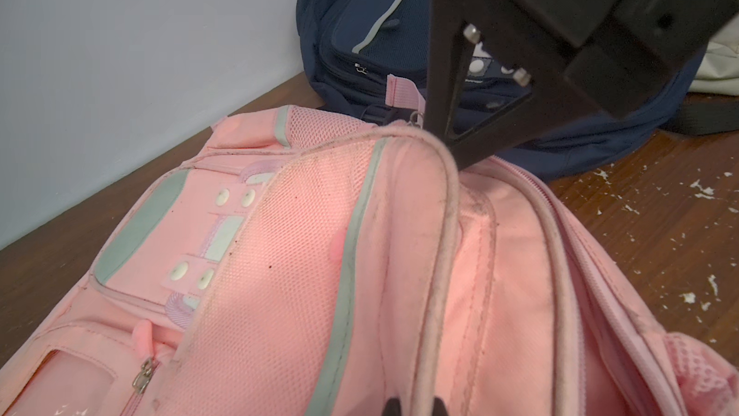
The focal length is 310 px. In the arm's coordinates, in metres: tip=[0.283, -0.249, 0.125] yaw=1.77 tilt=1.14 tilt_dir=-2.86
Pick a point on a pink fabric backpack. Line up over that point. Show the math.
Pink fabric backpack: at (319, 275)
Spot straight below the gripper: (408, 384)
Offset right in the image ≈ -0.052 m
Offset up in the image ≈ 0.052 m
Image right, in the arm's axes = (cos(yaw), sin(yaw)) = (cos(1.77), sin(1.77)) = (-0.198, 0.980)
Image up, in the arm's axes = (-sin(yaw), cos(yaw)) = (-0.980, -0.198)
Move = offset right × image right + offset up × image up = -0.052 × (-0.198, 0.980) + 0.052 × (-0.980, -0.198) = (-0.041, -0.061) m
Target = tip + move = (0.283, -0.249) + (-0.041, -0.061) = (0.242, -0.310) m
Length of the move = √((-0.041)² + (-0.061)²) = 0.073 m
Lined up to begin with (within 0.02 m)? 0.073 ≥ 0.02, so no
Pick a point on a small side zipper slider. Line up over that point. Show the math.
Small side zipper slider: at (147, 370)
Spot straight below the gripper: (408, 384)
Offset right in the image ≈ -0.173 m
Offset up in the image ≈ 0.024 m
Image right, in the arm's axes = (cos(yaw), sin(yaw)) = (cos(1.77), sin(1.77)) = (-0.198, 0.980)
Image up, in the arm's axes = (-sin(yaw), cos(yaw)) = (-0.980, -0.198)
Move = offset right × image right + offset up × image up = -0.173 × (-0.198, 0.980) + 0.024 × (-0.980, -0.198) = (0.011, -0.174) m
Target = tip + move = (0.283, -0.249) + (0.011, -0.174) = (0.294, -0.423) m
Length of the move = √(0.011² + (-0.174)²) = 0.174 m
Lined up to begin with (within 0.02 m)? 0.174 ≥ 0.02, so no
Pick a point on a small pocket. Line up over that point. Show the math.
Small pocket: at (51, 414)
Spot straight below the gripper: (408, 384)
Offset right in the image ≈ -0.239 m
Offset up in the image ≈ 0.004 m
Image right, in the arm's axes = (cos(yaw), sin(yaw)) = (cos(1.77), sin(1.77)) = (-0.198, 0.980)
Image up, in the arm's axes = (-sin(yaw), cos(yaw)) = (-0.980, -0.198)
Move = offset right × image right + offset up × image up = -0.239 × (-0.198, 0.980) + 0.004 × (-0.980, -0.198) = (0.043, -0.235) m
Target = tip + move = (0.283, -0.249) + (0.043, -0.235) = (0.326, -0.484) m
Length of the move = √(0.043² + (-0.235)²) = 0.239 m
Lined up to begin with (within 0.02 m)? 0.239 ≥ 0.02, so no
